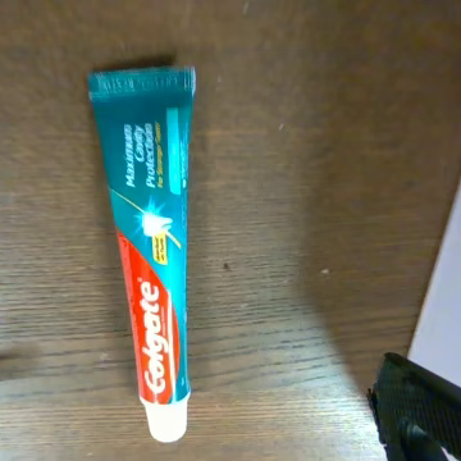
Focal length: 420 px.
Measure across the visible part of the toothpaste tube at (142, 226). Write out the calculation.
True size ≈ 12.5 cm
Edges: (142, 71), (142, 402)
Size in pixels = 402 − 71 = 331 px
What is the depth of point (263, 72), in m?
0.140
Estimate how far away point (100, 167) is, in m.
0.149
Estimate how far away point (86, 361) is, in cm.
18.1
